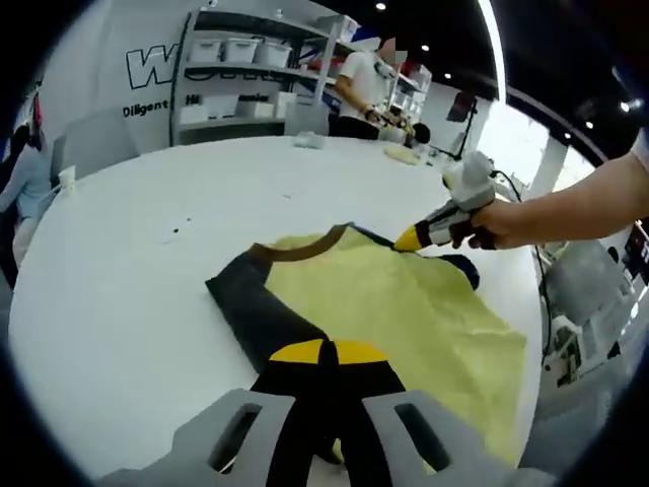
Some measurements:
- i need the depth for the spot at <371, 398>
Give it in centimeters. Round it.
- About 6 cm
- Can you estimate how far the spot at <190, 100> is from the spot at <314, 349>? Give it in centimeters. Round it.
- About 257 cm
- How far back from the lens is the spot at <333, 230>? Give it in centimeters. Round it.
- About 31 cm
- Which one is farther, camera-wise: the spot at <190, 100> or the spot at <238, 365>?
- The spot at <190, 100>
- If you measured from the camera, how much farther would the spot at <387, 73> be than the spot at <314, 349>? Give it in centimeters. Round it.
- About 103 cm
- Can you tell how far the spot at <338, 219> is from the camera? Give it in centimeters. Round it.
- About 40 cm
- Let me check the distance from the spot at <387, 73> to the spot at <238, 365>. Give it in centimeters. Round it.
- About 169 cm
